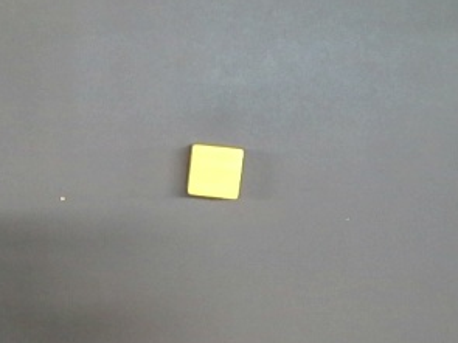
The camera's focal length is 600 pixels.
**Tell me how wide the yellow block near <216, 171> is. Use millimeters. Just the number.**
56

